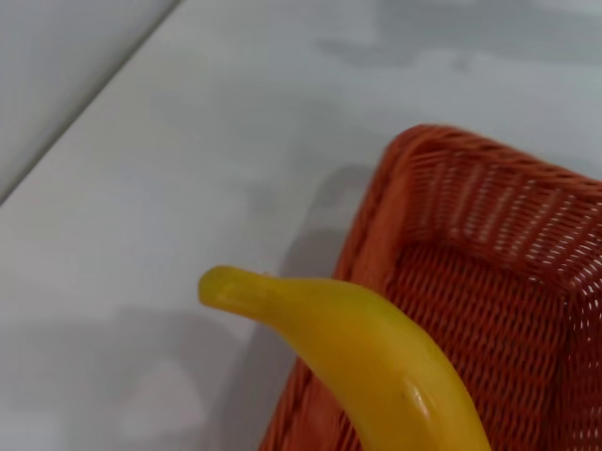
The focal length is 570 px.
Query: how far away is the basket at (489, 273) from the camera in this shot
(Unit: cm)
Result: Somewhere near 45.6 centimetres.
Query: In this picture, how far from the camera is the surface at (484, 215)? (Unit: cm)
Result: Looks like 43.1 centimetres.
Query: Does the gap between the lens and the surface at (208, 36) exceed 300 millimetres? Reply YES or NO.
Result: YES
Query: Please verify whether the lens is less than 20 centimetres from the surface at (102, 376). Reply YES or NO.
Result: NO
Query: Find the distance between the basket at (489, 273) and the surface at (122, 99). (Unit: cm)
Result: That's roughly 37.2 centimetres.
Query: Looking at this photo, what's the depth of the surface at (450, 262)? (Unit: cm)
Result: Roughly 46.0 centimetres from the viewpoint.
